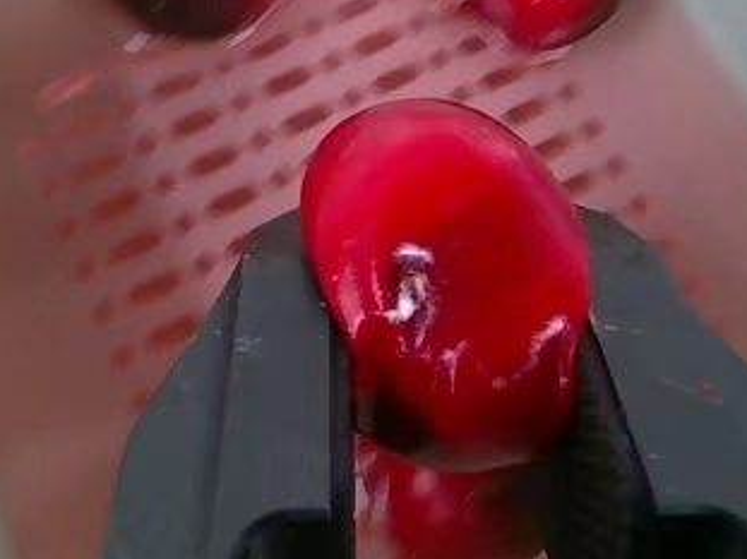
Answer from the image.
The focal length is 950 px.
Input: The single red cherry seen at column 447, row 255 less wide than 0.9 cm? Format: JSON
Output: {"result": false}
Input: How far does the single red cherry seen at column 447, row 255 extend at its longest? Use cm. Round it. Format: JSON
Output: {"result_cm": 3}
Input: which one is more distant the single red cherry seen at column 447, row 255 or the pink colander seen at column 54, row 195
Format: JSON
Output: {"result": "pink colander"}
